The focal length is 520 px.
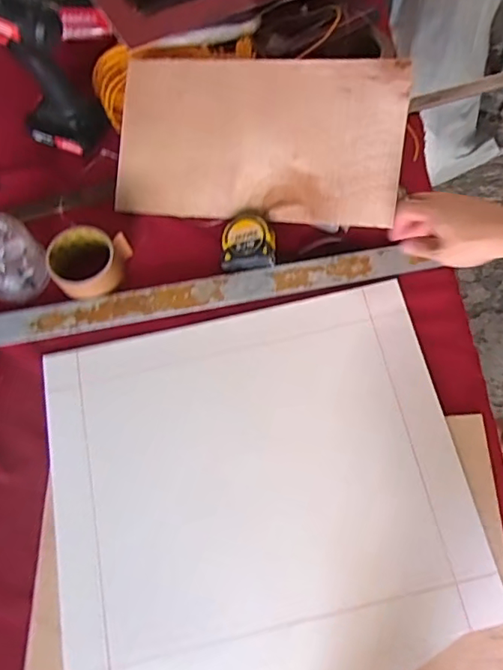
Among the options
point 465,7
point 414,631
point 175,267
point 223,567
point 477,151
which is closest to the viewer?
point 414,631

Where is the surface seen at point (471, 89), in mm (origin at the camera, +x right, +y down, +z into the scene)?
(331, -367, 794)

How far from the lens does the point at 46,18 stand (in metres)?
0.64

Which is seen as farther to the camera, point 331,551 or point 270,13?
point 270,13

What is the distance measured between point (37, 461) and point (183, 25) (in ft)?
2.19

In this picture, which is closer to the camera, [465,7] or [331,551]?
[331,551]

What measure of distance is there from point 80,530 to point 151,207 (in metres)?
0.42

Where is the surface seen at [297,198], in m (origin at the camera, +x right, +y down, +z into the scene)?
(0.060, -0.172, 0.678)

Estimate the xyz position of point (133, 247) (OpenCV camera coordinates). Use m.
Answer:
(-0.157, -0.115, 0.723)

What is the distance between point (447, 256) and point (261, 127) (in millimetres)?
305

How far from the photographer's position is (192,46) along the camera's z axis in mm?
758

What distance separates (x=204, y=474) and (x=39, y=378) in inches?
9.33

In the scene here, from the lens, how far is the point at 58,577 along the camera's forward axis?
1.856 feet

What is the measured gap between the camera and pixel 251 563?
0.56 meters

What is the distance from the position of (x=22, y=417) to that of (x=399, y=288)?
1.615 ft

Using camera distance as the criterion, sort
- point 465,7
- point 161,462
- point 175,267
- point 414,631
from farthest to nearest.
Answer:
point 465,7 > point 175,267 > point 161,462 > point 414,631

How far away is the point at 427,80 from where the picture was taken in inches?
54.23

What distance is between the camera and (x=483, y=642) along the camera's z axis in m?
0.50

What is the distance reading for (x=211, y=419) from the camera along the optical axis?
0.65 meters

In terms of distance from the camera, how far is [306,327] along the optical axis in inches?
26.01

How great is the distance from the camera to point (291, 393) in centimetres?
65.0

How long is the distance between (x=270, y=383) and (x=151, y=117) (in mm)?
387

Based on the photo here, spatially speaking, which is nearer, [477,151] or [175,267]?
[175,267]
